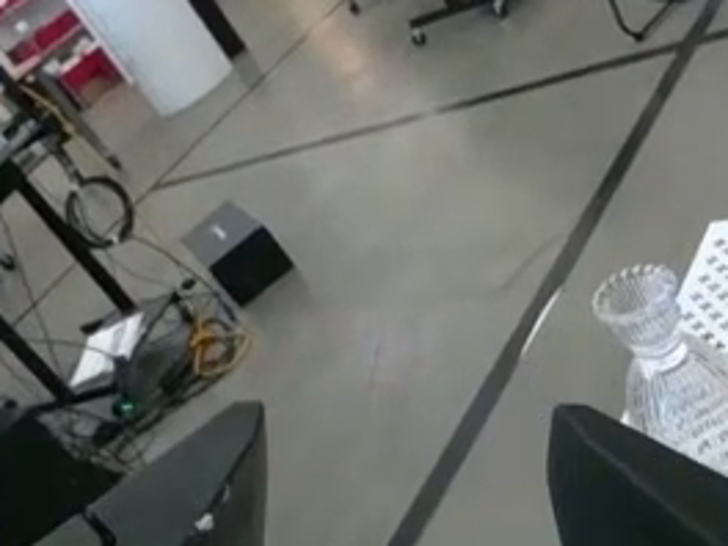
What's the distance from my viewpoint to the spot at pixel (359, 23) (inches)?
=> 217.8 inches
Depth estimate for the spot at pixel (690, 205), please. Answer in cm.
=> 235.9 centimetres
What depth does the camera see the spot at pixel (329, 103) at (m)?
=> 4.741 metres
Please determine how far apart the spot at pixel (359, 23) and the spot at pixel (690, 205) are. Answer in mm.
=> 3563 millimetres
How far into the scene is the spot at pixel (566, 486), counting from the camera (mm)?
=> 101 millimetres
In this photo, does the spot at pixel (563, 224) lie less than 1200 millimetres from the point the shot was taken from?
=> no
